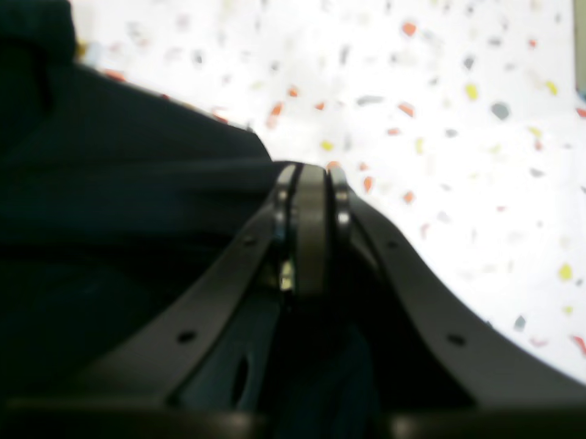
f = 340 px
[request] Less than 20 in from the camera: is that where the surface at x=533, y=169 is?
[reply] yes
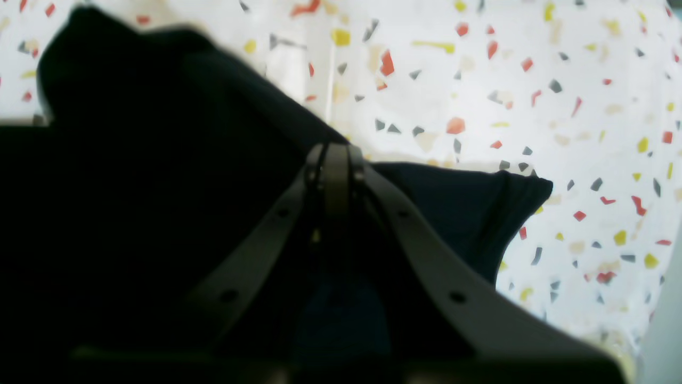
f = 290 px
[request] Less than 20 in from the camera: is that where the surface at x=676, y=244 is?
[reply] yes
